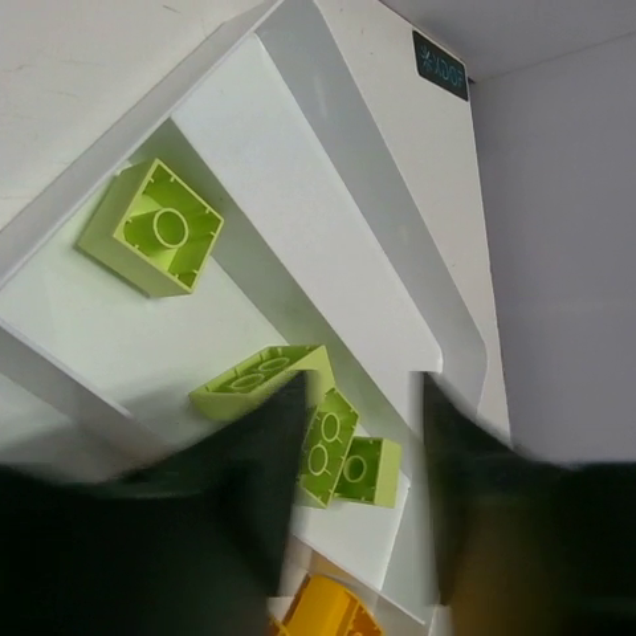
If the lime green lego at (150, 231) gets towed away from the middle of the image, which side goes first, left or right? left
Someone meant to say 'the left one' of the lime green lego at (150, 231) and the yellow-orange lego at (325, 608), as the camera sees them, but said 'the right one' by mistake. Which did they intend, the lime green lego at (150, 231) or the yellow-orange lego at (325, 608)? the lime green lego
